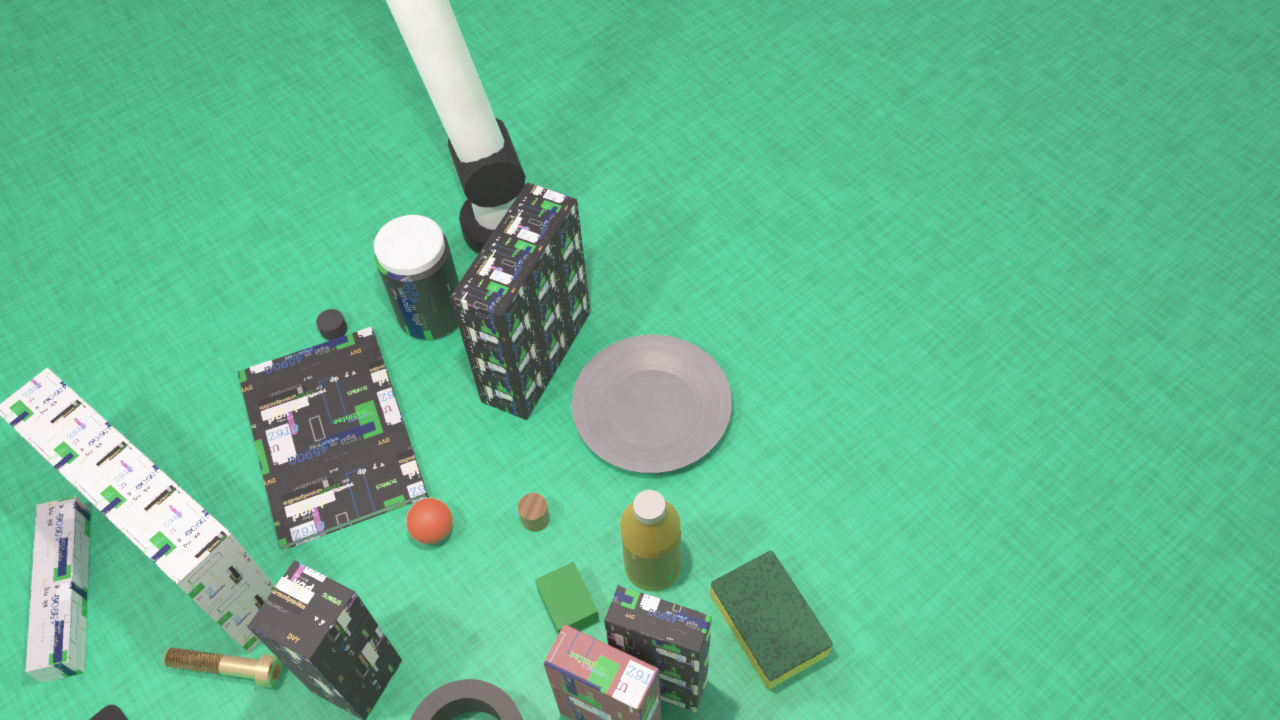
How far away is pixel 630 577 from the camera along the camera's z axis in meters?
1.150

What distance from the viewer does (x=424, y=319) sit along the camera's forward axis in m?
1.292

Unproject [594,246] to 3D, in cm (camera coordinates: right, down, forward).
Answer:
(-5.8, -14.4, 140.5)

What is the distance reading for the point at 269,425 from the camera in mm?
1263

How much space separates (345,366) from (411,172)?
318mm

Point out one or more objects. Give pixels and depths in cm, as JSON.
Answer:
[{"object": "box", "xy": [327, 639], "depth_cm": 94.4}]

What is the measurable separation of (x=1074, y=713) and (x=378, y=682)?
2.233 feet

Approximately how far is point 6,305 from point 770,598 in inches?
39.84

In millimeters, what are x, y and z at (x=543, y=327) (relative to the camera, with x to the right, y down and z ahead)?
(-106, -36, 1213)

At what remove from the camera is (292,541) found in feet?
3.885

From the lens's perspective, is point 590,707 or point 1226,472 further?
point 1226,472

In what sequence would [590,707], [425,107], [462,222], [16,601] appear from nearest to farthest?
1. [590,707]
2. [16,601]
3. [462,222]
4. [425,107]

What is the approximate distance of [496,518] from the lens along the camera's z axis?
1.205 meters

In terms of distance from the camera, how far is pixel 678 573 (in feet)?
3.804

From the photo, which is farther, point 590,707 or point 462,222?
point 462,222

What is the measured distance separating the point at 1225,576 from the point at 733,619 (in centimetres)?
51.7

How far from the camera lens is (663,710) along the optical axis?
1.088 m

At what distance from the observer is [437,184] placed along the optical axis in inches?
57.85
